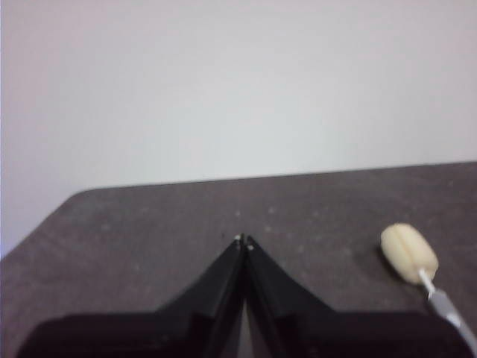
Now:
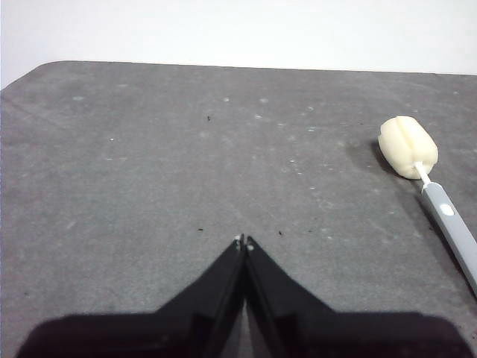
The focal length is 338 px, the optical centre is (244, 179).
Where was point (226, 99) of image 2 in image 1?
[238, 213]
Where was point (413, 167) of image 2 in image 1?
[417, 274]
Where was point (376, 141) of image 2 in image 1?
[379, 247]
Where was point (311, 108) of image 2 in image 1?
[316, 215]
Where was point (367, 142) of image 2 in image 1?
[372, 248]
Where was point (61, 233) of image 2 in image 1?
out of view
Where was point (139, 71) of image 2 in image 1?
[159, 192]
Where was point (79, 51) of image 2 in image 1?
[106, 180]
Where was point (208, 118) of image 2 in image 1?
[222, 234]
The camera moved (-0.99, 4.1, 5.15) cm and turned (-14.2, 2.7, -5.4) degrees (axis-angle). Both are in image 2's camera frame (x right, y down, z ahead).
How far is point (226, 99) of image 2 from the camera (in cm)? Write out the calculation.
Same point in image 1: (238, 213)
Lens distortion: small
Without the rotation = (238, 213) rotated by (14.2, -2.7, 5.4) degrees = (223, 127)
Shift in y = 127 - 99 = 28 px
Pixels from centre = 127 - 179 = -52 px
Depth = (focal length * move down - pixels from centre * move ahead) / shift = (338 * 4.1 - (-52) * 5.15) / 28 = (1385.8 - (-267.8)) / 28 = 1653.6 / 28 = 59.1 cm
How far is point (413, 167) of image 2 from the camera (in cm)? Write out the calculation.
Same point in image 1: (417, 274)
Lens distortion: small
Without the rotation = (417, 274) rotated by (14.2, -2.7, 5.4) degrees = (385, 201)
Shift in y = 201 - 167 = 34 px
Pixels from centre = 201 - 179 = 22 px
Depth = (focal length * move down - pixels from centre * move ahead) / shift = (338 * 4.1 - 22 * 5.15) / 34 = (1385.8 - 113.3) / 34 = 1272.5 / 34 = 37.4 cm
